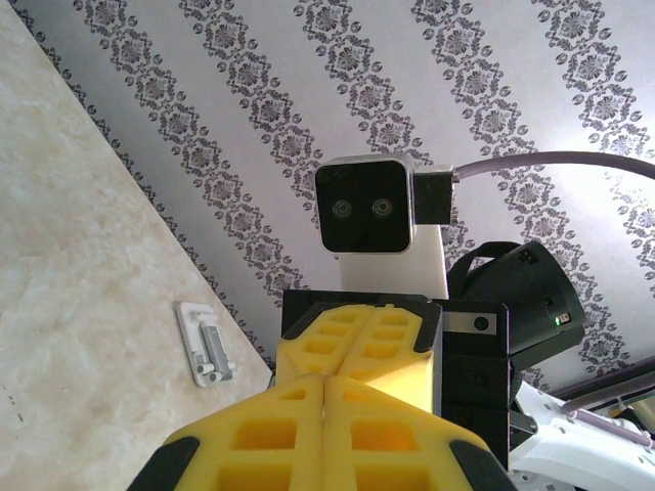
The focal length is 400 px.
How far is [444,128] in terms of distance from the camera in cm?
57.7

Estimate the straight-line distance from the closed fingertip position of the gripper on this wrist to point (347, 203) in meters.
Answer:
0.101

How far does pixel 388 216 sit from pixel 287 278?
509mm

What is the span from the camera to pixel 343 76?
0.569 meters

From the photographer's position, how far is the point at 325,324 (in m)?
0.146

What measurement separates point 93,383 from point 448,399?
0.324 metres

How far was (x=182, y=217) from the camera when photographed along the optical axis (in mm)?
657

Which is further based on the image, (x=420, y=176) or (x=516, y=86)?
(x=516, y=86)

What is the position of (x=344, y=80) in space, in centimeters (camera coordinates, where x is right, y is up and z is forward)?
(3.4, 24.0, 57.0)

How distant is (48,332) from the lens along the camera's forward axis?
1.128 feet

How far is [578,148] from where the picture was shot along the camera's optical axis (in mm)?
566

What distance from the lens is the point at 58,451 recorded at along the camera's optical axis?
0.305 meters

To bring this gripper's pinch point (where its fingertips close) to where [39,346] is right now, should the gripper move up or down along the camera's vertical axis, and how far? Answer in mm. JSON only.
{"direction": "down", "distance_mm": 47}

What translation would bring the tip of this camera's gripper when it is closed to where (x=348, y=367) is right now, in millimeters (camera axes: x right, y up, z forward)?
(7, 0, 21)

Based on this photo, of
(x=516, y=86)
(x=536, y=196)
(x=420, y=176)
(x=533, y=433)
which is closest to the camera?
(x=420, y=176)

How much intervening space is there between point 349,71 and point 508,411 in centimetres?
51.5

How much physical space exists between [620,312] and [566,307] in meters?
0.541

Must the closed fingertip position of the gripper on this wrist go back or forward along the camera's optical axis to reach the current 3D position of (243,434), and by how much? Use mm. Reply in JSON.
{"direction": "back", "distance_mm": 24}

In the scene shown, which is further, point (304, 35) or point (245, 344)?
point (245, 344)

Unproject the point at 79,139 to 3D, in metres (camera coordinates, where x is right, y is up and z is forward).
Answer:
(-0.304, 0.138, 0.502)

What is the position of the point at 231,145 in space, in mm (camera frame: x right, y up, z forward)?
(-136, 158, 616)

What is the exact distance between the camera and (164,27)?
1.882 ft

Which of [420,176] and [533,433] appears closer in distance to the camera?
[420,176]

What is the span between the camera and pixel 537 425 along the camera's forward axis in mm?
295

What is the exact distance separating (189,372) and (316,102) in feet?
1.325

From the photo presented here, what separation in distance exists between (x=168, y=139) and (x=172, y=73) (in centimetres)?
9.7

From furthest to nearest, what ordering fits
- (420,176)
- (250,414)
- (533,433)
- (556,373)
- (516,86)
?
(556,373), (516,86), (533,433), (420,176), (250,414)
